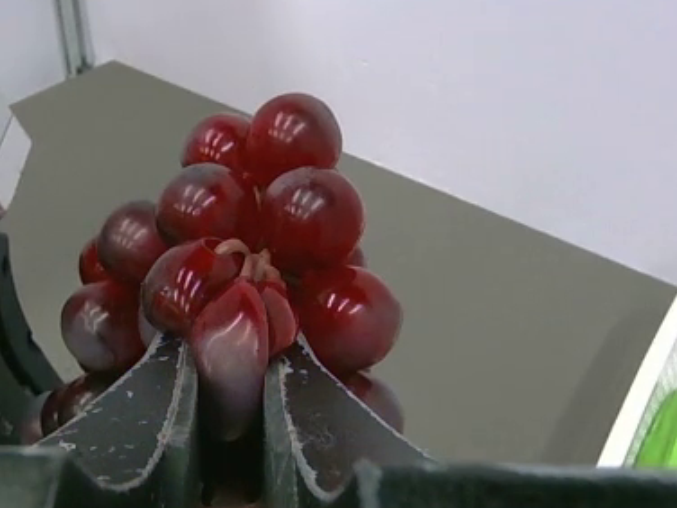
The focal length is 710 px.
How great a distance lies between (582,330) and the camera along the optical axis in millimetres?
543

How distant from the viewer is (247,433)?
0.082m

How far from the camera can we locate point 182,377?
0.327 feet

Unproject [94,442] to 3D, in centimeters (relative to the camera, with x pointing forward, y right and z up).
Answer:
(7.6, -2.7, -2.1)

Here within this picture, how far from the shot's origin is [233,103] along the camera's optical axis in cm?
77.4

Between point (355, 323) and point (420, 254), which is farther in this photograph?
point (420, 254)

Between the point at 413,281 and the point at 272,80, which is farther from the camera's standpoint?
the point at 272,80

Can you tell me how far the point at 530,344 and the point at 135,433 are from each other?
1.562 feet

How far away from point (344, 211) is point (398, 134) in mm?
552

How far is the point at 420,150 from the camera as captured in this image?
2.194 ft

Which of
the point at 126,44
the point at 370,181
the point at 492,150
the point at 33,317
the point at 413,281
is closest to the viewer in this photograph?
the point at 33,317

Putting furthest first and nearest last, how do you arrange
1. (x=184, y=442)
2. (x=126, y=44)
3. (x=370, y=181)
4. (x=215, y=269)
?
(x=126, y=44)
(x=370, y=181)
(x=215, y=269)
(x=184, y=442)

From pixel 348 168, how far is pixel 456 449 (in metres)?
0.322

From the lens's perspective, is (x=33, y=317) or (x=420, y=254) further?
(x=420, y=254)

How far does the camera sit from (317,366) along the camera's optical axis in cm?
10.7

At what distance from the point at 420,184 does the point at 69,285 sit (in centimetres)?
33.3

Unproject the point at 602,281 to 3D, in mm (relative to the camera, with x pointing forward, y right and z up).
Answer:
(590, 208, -22)

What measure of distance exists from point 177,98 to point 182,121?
0.177ft

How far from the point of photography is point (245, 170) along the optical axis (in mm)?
148

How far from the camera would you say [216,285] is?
11.8 centimetres

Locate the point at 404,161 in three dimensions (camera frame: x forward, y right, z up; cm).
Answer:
(68.5, 6.2, 8.9)

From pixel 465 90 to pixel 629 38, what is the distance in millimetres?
135

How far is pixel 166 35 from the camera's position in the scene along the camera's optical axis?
0.778 meters
